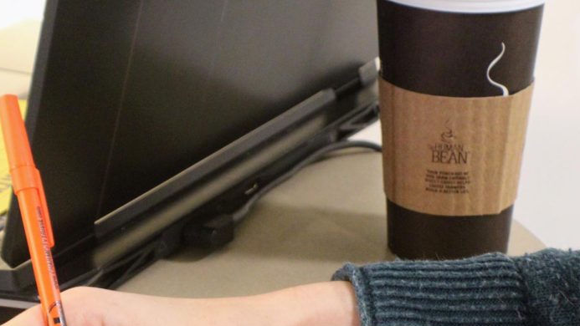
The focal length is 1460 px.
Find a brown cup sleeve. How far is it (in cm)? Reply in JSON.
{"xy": [452, 151], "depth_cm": 70.3}
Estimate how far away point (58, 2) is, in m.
0.59
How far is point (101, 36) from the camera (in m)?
0.62
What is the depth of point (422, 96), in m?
0.69
